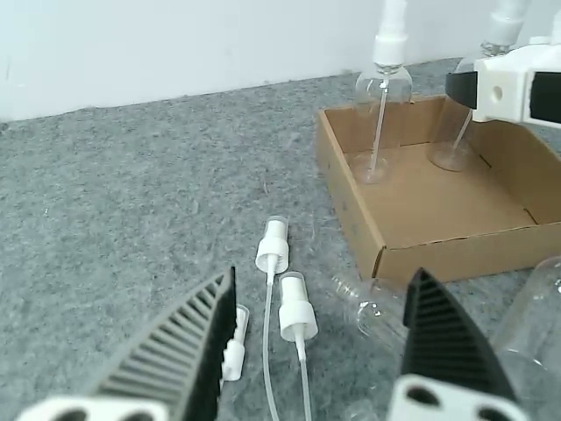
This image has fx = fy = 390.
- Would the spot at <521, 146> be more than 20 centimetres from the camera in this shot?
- yep
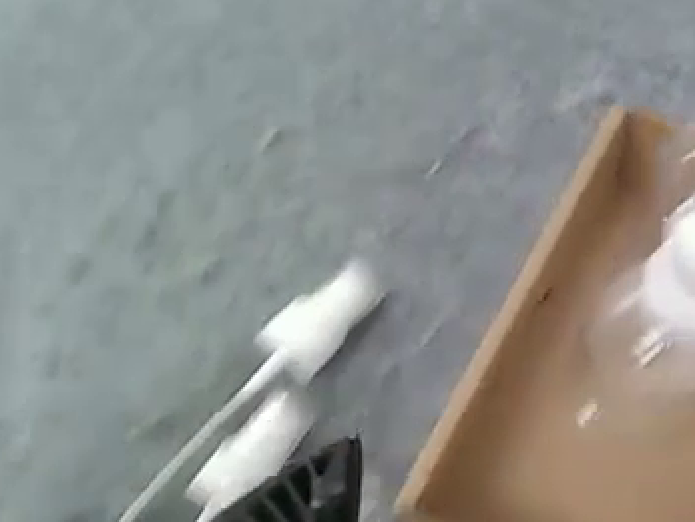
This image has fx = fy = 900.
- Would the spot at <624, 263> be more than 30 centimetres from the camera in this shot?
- yep
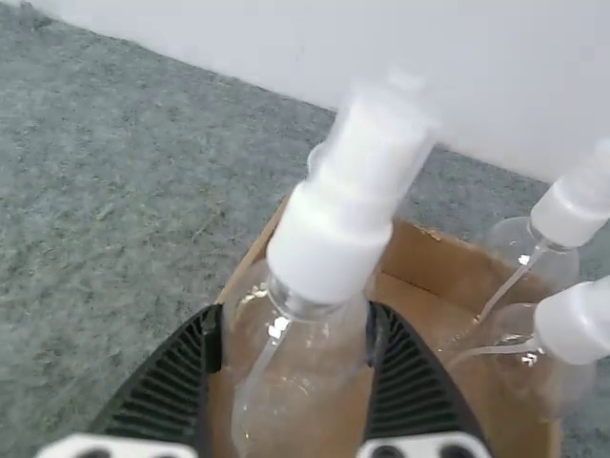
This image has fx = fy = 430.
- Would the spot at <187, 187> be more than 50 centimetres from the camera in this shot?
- nope
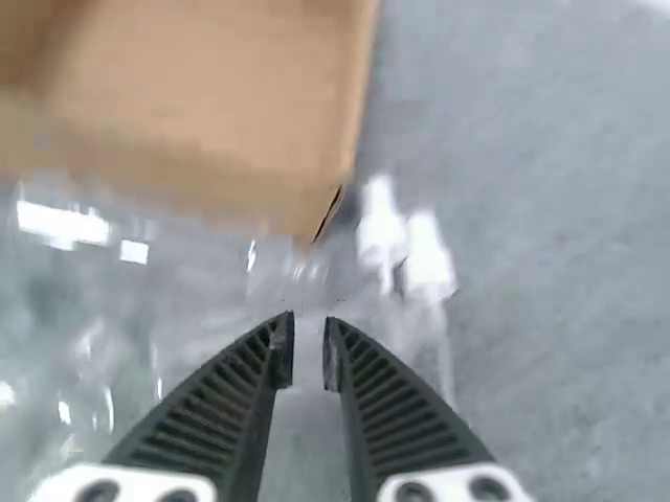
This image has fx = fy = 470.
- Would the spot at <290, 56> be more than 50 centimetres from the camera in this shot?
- nope
